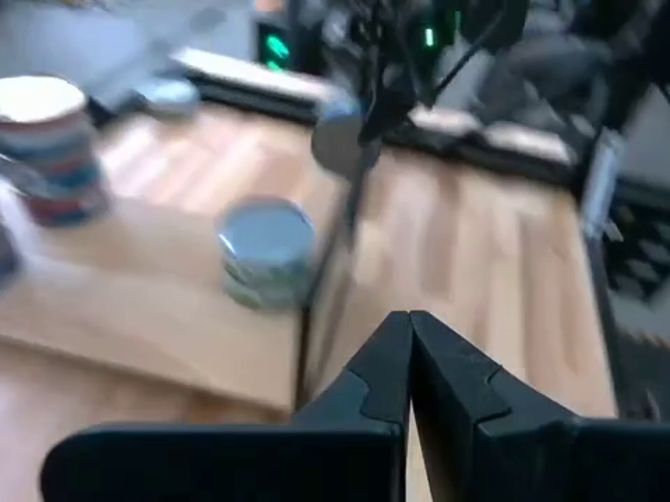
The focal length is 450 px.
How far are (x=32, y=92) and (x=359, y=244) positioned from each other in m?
0.37

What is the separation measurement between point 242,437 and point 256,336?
0.39 m

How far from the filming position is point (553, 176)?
0.71 m

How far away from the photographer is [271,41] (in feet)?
7.34

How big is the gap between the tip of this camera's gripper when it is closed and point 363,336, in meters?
0.37

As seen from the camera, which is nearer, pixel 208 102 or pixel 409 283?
pixel 409 283

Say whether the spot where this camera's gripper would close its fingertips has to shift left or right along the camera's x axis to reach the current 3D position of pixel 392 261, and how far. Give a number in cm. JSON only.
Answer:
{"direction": "right", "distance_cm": 5.4}

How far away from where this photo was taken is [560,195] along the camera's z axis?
70.3 centimetres

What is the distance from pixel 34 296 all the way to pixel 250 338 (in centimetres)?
19.7

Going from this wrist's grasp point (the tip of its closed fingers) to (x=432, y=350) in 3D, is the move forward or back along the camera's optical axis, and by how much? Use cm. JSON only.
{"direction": "back", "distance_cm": 2.8}

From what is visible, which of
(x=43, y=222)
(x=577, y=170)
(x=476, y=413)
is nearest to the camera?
(x=476, y=413)

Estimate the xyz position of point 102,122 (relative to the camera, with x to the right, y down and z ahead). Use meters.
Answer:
(-0.352, -0.196, 0.714)

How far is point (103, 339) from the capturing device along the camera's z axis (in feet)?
1.30

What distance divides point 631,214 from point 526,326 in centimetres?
35.7

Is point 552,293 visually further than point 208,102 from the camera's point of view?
No

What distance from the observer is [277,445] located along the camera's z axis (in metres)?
0.04

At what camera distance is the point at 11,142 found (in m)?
0.42

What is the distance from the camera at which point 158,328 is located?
1.346ft

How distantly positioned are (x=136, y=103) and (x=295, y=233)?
490 mm

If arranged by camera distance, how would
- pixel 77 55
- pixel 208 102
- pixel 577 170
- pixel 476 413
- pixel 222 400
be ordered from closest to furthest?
1. pixel 476 413
2. pixel 222 400
3. pixel 577 170
4. pixel 208 102
5. pixel 77 55

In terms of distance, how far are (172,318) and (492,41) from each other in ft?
1.27

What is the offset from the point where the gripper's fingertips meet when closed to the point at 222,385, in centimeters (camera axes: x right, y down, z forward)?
(-11.0, 9.0, 26.8)

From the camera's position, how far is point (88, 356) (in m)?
0.39

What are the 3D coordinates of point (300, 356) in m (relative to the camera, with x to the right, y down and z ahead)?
(-0.030, 0.095, 0.412)

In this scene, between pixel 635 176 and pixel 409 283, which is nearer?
pixel 409 283

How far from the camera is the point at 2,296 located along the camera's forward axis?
420 mm

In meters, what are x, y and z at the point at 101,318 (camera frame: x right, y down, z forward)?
(-0.205, 0.060, 0.413)
